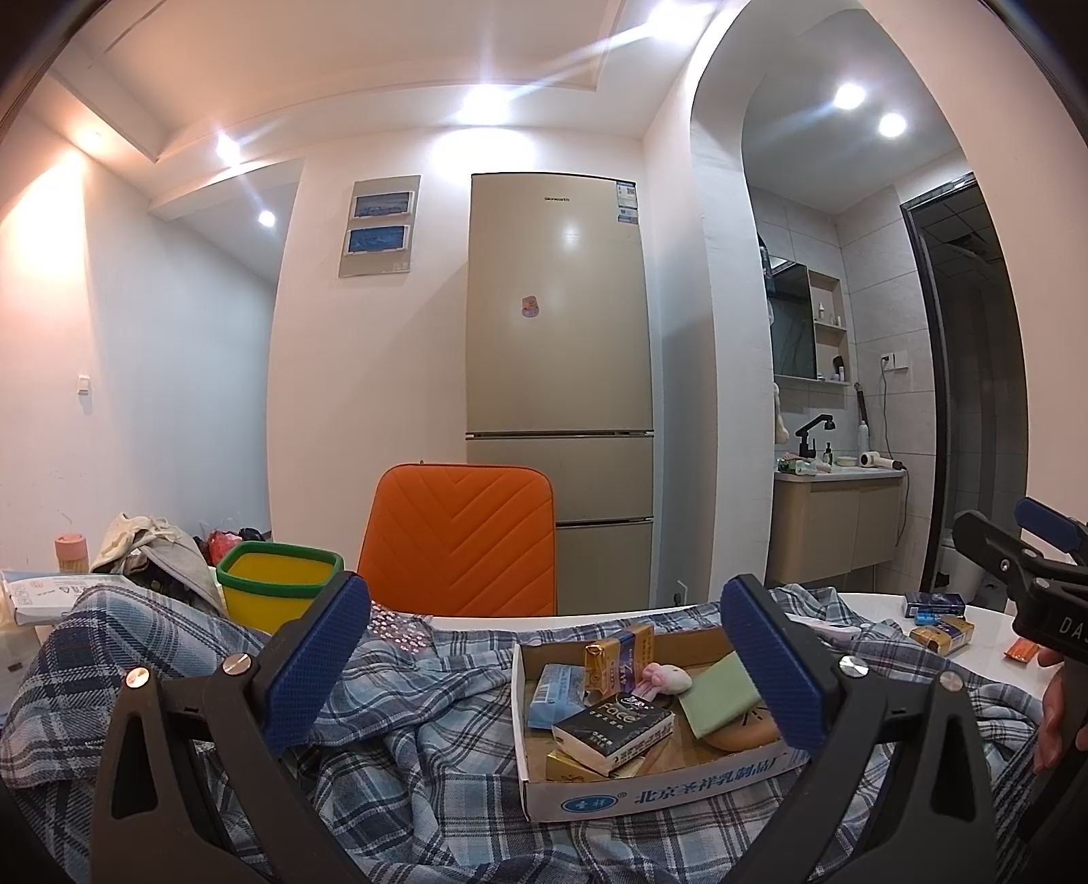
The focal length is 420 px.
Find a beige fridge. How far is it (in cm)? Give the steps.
Pixel: (561, 403)
Edges: (467, 394), (651, 392)
Size in the image = √((651 - 467)² + (394 - 392)²) = 184 px
Actual size ≈ 51.0 cm
Depth = focal length · actual size / size in the image = 420 · 51.0 / 184 = 116.4 cm
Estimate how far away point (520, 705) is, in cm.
27.3
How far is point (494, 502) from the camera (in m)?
0.693
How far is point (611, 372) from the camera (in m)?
1.134
